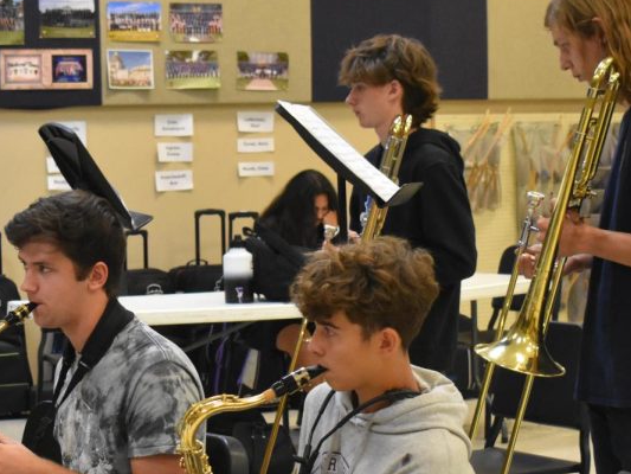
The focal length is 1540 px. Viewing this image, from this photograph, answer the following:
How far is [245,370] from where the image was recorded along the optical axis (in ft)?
24.0

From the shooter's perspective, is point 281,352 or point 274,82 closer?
point 281,352

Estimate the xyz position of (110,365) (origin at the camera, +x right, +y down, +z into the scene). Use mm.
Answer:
(-398, 249, 2975)

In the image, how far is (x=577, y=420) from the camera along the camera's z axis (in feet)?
16.3

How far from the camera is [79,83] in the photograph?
867cm

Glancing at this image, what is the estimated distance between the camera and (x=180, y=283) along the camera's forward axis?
28.3ft

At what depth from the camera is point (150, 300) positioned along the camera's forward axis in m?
6.79

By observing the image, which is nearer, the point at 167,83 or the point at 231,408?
the point at 231,408

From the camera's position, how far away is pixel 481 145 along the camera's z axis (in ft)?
32.6

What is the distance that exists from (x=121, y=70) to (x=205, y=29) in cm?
57

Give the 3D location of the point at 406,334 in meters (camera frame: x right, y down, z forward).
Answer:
(0.16, 0.17, 2.66)

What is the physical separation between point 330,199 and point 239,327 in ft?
2.55

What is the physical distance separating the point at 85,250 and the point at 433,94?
4.95 ft

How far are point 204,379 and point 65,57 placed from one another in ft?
7.13

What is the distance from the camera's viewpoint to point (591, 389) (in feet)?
11.2

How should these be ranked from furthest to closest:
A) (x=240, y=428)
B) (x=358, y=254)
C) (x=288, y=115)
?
(x=240, y=428) → (x=288, y=115) → (x=358, y=254)

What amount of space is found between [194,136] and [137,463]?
6266 millimetres

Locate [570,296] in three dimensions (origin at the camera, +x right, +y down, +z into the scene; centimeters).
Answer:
(163, 39, 1009)

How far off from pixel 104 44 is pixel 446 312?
5127mm

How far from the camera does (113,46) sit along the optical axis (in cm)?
878

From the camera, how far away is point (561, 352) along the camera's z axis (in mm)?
4982

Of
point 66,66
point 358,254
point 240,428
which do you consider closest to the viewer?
point 358,254

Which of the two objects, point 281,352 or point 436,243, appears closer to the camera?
point 436,243
